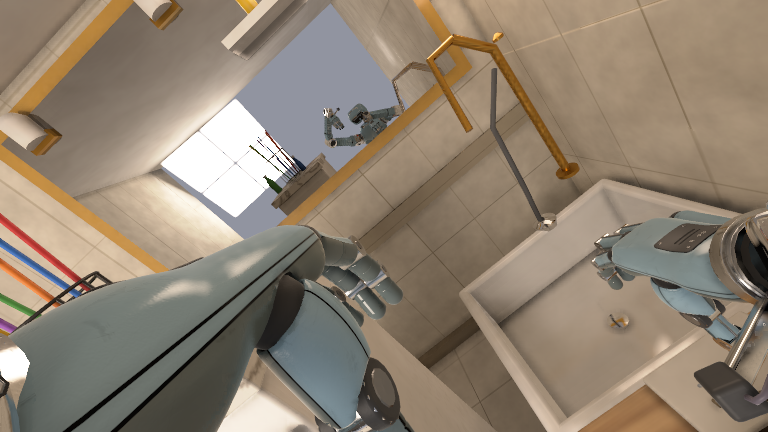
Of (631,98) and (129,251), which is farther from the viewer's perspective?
(129,251)

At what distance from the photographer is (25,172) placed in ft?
4.48

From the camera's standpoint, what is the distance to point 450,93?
1.04m

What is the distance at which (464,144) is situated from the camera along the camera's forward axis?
1.61m

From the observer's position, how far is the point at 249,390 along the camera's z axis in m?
0.44

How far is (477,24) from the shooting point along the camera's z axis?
1.44 m

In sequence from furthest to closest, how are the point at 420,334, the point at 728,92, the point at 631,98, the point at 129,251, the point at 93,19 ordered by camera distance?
the point at 420,334
the point at 129,251
the point at 93,19
the point at 631,98
the point at 728,92

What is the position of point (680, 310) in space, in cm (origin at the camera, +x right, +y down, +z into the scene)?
(26.5, 8.4, 28.2)

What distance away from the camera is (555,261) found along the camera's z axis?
1467 mm

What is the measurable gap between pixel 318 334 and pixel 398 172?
60.54 inches

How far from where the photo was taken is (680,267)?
0.808 ft

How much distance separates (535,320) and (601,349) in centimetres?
29.1

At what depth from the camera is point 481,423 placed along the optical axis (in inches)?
45.81

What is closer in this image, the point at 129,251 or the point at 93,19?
the point at 93,19

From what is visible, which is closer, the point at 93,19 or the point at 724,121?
the point at 724,121

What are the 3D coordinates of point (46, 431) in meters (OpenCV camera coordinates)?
(-0.044, 0.028, 0.042)

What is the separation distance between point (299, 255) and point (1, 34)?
5.688 ft

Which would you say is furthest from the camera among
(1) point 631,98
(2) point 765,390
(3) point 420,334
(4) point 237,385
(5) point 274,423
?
(3) point 420,334

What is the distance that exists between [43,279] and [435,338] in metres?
2.08

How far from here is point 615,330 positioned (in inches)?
46.36

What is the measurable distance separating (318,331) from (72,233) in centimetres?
201.3

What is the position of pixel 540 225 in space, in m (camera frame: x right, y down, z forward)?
(0.707, 0.043, 1.428)

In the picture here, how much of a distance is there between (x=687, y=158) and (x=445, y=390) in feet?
3.56
